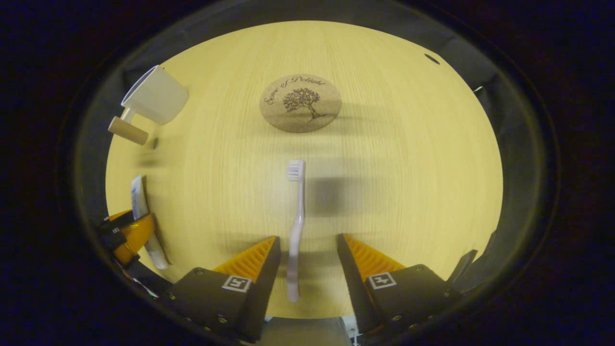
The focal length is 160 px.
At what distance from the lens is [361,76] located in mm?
168

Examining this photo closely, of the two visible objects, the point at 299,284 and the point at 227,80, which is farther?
the point at 227,80

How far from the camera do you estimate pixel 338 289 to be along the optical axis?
0.14 metres

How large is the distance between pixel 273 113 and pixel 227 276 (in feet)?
0.58

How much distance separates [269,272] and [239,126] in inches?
6.84

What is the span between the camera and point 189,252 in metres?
0.14

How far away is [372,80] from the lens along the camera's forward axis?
0.551ft

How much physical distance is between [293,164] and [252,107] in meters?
0.10

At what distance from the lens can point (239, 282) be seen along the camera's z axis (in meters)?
0.06

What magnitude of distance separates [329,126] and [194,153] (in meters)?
0.17

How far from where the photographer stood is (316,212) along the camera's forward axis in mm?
150

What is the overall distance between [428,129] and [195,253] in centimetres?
37.8

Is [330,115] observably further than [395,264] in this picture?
Yes

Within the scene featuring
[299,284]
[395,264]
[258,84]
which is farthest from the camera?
[258,84]

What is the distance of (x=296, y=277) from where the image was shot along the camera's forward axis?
0.443ft

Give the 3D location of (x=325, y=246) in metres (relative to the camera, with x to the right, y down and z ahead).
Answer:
(0.017, 0.083, 0.146)

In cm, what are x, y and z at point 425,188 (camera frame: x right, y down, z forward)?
(14.6, 1.6, 15.1)

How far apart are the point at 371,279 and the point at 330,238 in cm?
8.3

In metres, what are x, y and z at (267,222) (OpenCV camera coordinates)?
(-0.042, 0.053, 0.148)

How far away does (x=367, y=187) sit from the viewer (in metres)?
0.15

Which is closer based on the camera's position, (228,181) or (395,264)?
(395,264)

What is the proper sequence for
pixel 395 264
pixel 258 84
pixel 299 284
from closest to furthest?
pixel 395 264 → pixel 299 284 → pixel 258 84

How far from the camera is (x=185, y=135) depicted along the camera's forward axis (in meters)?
0.16
